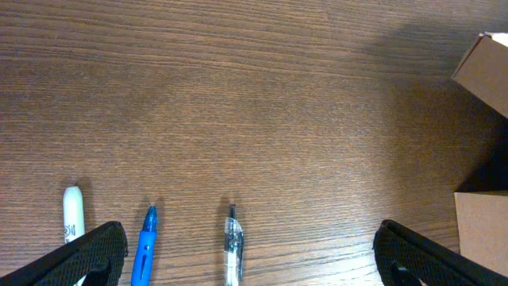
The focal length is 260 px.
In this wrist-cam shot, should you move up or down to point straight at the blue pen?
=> down
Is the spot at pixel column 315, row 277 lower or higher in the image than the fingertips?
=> lower
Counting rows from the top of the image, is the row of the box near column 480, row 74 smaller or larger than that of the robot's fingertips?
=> smaller
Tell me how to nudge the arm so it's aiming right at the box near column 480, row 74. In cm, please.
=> right by 18.4 cm, then up by 3.2 cm
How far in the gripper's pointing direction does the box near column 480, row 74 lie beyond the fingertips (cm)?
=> about 14.1 cm
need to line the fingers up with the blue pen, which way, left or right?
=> left
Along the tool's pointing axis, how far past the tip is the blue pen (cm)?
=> about 4.9 cm
